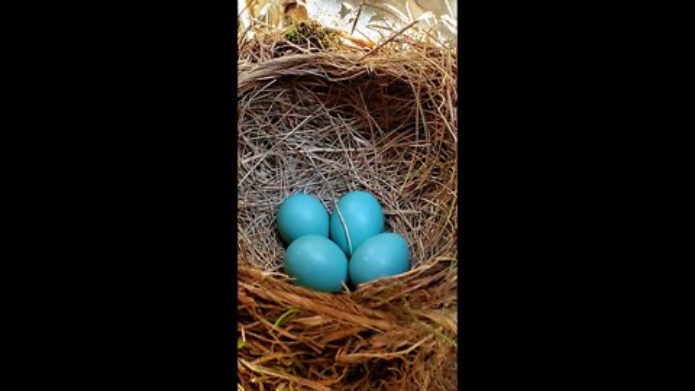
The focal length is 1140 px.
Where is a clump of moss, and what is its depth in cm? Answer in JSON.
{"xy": [312, 35], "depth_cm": 52.1}
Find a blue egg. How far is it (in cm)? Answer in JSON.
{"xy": [356, 220], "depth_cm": 50.6}
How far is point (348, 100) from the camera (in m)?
0.536
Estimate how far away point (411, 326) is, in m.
0.438
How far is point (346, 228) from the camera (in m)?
0.507
